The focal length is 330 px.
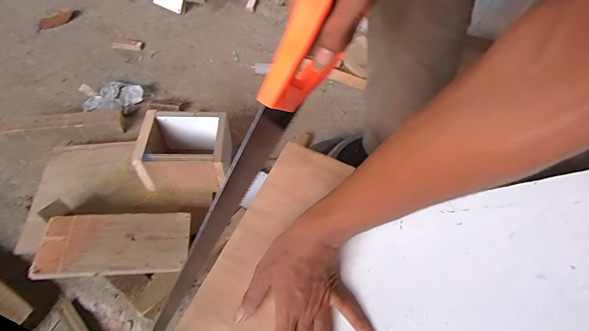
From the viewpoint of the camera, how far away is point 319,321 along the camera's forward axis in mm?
339

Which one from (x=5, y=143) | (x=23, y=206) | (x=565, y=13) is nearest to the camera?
(x=565, y=13)

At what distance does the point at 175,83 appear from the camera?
908 mm

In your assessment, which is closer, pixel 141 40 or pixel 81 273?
pixel 81 273

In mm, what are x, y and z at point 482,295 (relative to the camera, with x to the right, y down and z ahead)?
(164, 113, 286)

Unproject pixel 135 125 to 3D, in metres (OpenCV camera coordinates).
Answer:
(-0.390, -0.098, 0.805)

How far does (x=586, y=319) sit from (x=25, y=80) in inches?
46.21

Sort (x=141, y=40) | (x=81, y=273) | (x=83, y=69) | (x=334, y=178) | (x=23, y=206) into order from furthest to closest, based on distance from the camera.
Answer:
1. (x=141, y=40)
2. (x=83, y=69)
3. (x=23, y=206)
4. (x=81, y=273)
5. (x=334, y=178)

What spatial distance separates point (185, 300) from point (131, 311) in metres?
0.089

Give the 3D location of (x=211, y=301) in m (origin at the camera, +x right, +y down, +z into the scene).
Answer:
(-0.097, 0.158, 0.384)

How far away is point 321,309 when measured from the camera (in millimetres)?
343

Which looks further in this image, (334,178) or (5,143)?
(5,143)

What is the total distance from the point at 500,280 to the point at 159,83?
88.6 centimetres

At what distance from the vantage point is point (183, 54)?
998 mm

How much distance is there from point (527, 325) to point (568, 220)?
9.6cm

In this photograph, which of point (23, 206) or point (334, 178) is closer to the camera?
point (334, 178)

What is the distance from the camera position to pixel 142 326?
1.794ft

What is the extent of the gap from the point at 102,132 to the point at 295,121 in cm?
46.3

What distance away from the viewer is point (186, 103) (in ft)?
2.797

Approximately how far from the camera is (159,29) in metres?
1.056

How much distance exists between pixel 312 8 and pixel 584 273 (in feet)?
0.948

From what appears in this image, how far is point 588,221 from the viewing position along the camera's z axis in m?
0.270

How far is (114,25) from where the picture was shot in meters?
1.045
